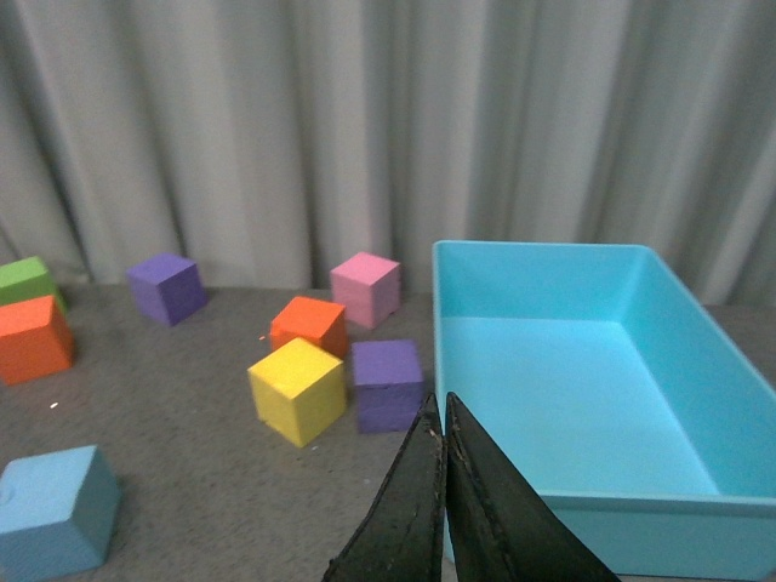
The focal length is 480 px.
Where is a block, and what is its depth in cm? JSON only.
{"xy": [297, 382], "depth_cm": 40.8}
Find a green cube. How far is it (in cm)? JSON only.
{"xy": [26, 279], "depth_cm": 57.2}
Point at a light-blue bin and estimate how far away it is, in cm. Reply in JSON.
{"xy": [604, 381], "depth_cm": 50.1}
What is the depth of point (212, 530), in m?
0.36
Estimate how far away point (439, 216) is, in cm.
63.4
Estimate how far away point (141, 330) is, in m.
0.58
